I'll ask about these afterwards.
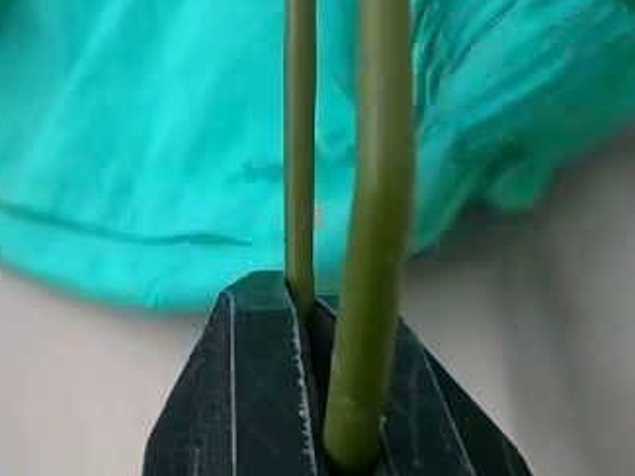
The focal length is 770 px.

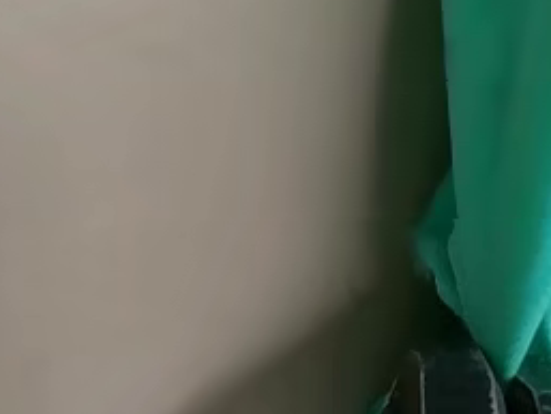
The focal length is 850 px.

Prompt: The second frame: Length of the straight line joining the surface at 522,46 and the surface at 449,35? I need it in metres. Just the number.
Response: 0.009

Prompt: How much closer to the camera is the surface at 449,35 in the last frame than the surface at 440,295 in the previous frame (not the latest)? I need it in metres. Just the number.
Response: 0.064

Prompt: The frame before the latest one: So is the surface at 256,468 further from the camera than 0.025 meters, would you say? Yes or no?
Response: Yes

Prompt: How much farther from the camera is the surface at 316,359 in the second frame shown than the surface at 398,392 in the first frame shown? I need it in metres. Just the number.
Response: 0.027

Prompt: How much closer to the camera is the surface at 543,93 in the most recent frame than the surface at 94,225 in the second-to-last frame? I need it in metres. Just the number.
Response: 0.130

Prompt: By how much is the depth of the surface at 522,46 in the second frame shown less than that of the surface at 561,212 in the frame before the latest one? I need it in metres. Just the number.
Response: 0.062

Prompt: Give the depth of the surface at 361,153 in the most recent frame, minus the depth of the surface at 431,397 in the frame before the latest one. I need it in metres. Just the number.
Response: 0.027

